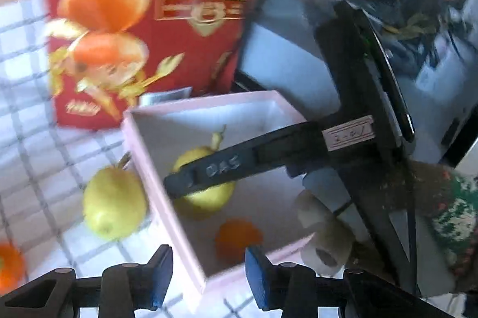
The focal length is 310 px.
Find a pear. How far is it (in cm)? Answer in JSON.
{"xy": [115, 197], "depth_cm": 24.8}
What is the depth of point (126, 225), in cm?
25.6
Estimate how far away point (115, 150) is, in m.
0.350
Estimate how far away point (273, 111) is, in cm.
40.2
